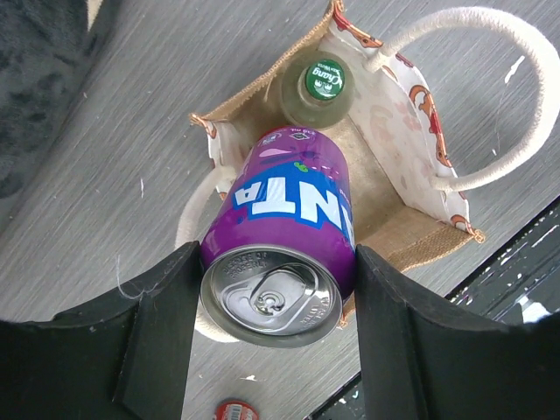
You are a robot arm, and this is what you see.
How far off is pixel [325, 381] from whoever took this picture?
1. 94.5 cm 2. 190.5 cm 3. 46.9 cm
3
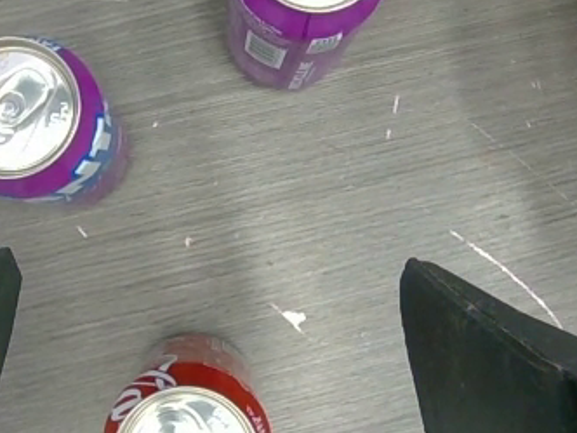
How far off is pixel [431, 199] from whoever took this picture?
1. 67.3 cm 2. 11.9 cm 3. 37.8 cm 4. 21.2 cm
3
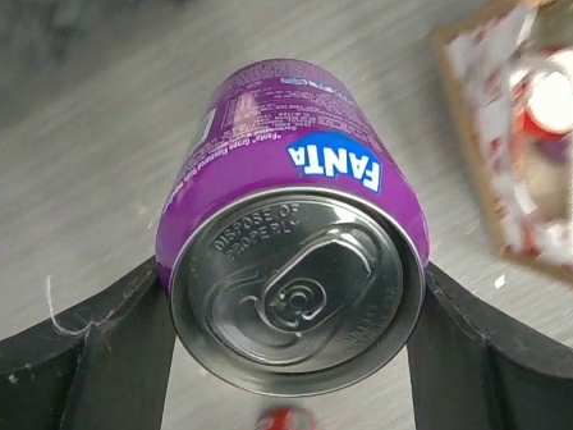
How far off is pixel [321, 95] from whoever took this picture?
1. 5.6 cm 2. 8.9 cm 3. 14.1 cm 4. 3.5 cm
3
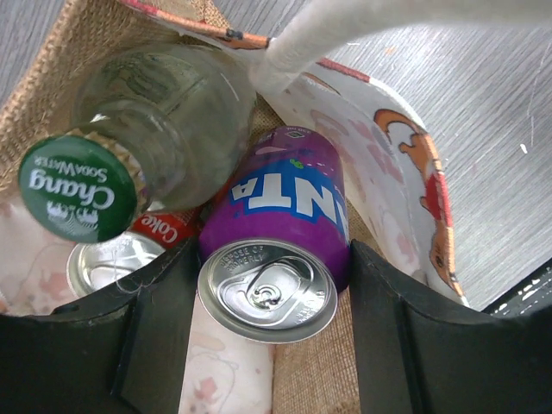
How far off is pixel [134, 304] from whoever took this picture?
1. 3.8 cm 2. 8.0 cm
2
